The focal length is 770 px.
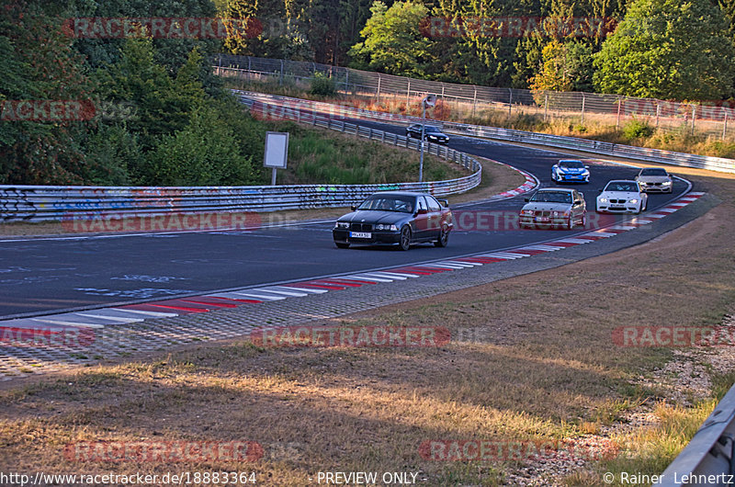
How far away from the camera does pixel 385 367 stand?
761cm

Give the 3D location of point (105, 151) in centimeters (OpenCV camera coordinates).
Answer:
(-1117, -393, 3269)

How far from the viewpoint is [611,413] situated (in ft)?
21.5

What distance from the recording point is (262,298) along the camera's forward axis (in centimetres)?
1145

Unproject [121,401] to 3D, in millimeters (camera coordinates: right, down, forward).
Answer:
(-1881, 1206, 5875)

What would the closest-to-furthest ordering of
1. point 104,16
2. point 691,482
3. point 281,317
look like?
point 691,482
point 281,317
point 104,16

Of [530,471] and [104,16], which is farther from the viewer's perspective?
[104,16]

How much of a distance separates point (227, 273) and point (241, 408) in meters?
8.16

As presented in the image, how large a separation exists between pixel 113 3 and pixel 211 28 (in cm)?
1044

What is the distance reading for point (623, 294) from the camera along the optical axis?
13.4 m

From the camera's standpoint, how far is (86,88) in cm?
3144

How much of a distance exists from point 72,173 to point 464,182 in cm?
2430

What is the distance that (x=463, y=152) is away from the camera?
215 ft

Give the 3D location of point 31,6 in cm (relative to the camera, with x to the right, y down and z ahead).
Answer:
(-1277, -900, 2919)

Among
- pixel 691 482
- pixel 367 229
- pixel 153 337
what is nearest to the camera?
pixel 691 482

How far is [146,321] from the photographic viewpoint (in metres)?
9.23

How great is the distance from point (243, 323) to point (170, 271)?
15.6 ft

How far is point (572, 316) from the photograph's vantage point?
36.2 ft

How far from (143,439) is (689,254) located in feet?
62.7

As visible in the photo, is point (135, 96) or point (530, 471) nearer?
point (530, 471)

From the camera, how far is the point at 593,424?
6.14 meters

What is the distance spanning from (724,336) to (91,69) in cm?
3677

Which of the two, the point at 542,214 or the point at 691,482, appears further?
the point at 542,214
